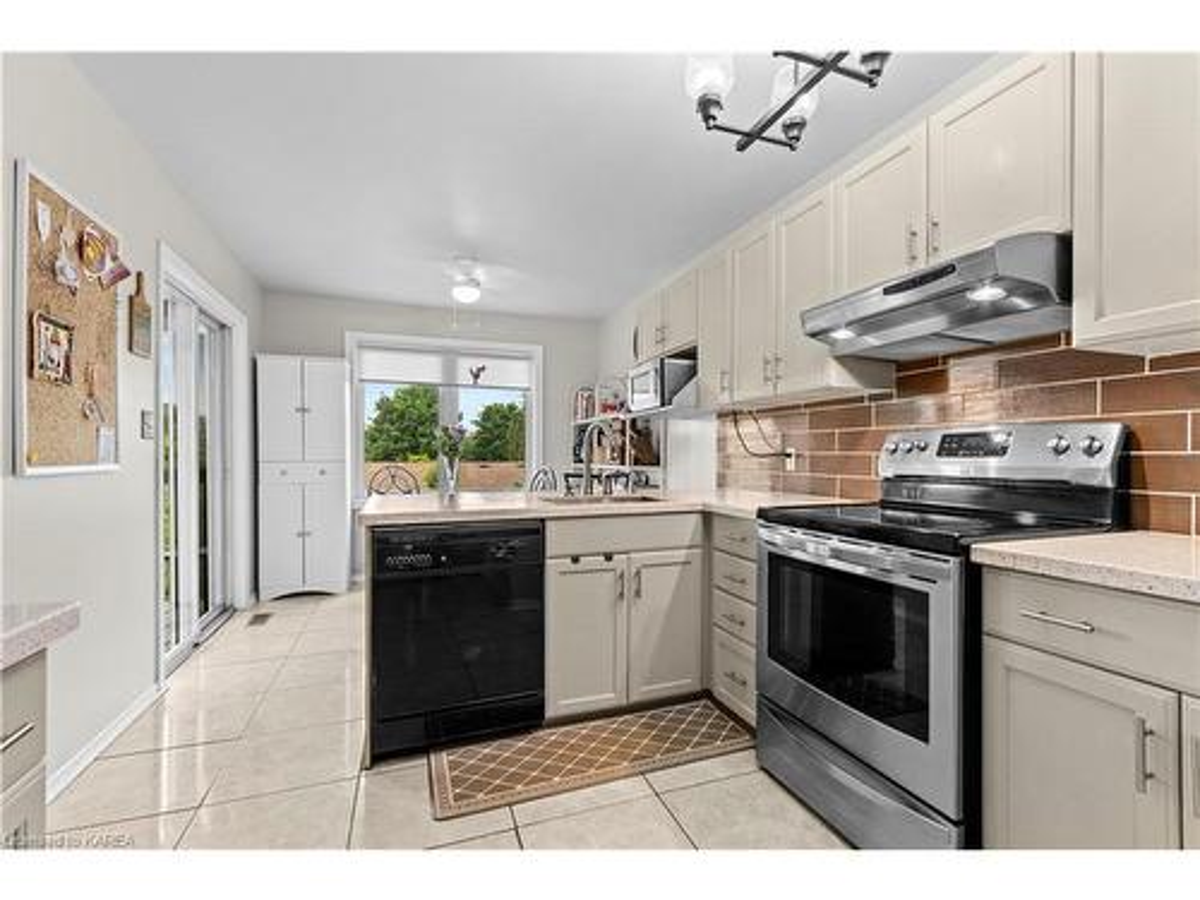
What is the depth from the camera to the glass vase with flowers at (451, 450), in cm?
264.5
